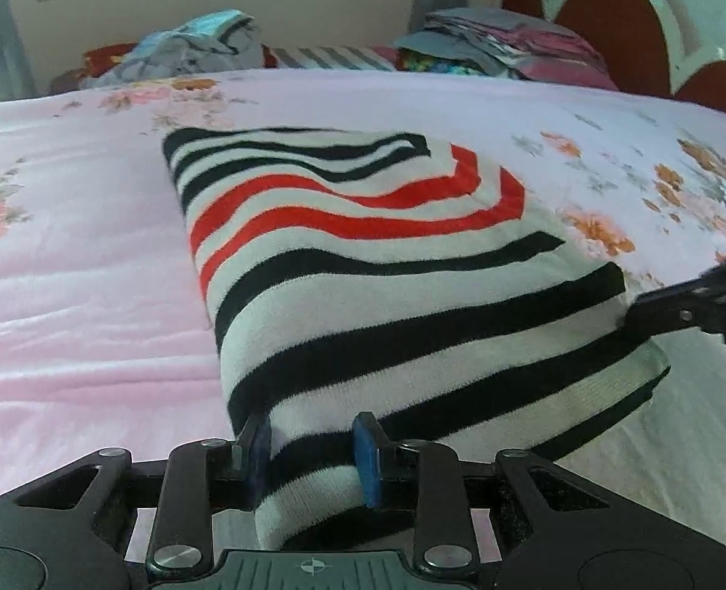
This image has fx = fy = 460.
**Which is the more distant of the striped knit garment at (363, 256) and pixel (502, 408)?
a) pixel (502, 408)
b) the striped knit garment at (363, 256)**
b)

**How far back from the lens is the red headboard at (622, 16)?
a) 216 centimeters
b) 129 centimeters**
b)

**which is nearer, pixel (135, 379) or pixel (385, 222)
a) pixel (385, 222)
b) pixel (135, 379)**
b)

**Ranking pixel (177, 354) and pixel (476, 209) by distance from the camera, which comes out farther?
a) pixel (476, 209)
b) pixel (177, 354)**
a)

